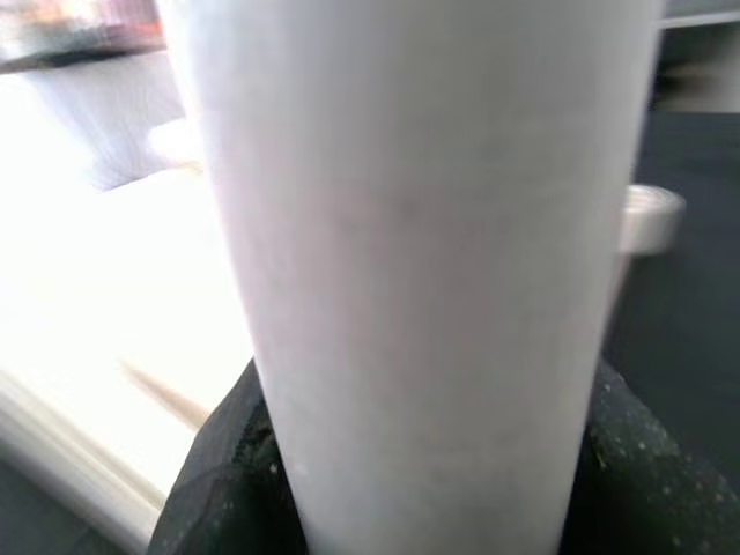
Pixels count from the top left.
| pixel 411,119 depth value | 3.8 centimetres. |
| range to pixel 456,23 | 3.5 centimetres. |
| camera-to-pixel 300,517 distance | 6.4 centimetres. |
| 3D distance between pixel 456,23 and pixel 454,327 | 2.7 centimetres. |
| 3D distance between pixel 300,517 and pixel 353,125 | 5.3 centimetres. |
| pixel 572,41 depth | 3.7 centimetres. |
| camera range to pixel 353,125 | 3.9 centimetres. |
